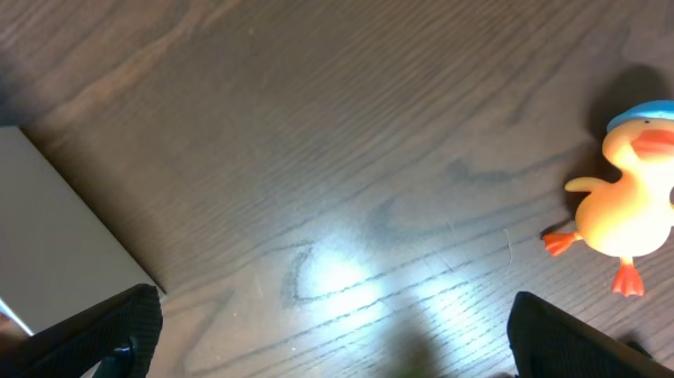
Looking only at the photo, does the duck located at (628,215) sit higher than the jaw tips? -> yes
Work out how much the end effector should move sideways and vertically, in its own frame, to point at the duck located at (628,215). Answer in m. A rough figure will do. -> right 0.19m / down 0.04m
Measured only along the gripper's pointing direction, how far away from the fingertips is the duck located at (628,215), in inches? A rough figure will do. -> 5in
